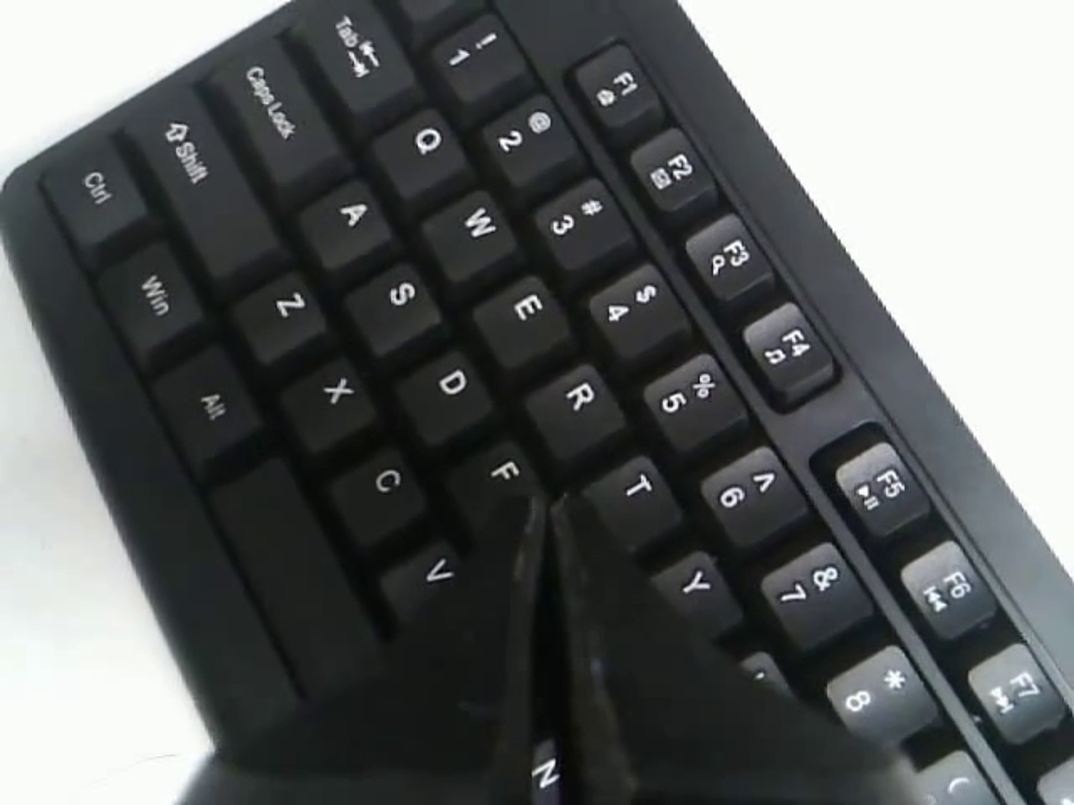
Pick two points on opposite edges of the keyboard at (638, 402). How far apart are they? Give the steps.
Physical size ≈ 16.4 cm
Edge pixels: (67, 402), (947, 402)
Size in pixels = 947 - 67 = 880 px
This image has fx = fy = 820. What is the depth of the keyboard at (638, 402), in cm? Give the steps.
Distance = focal length × physical size / size in pixels = 820 × 16.4 / 880 = 15.3 cm
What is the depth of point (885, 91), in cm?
17.2
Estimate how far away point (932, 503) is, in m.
0.14
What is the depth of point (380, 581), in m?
0.15
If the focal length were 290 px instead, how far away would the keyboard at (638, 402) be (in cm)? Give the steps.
Distance = focal length × physical size / size in pixels = 290 × 16.4 / 880 = 5.4 cm
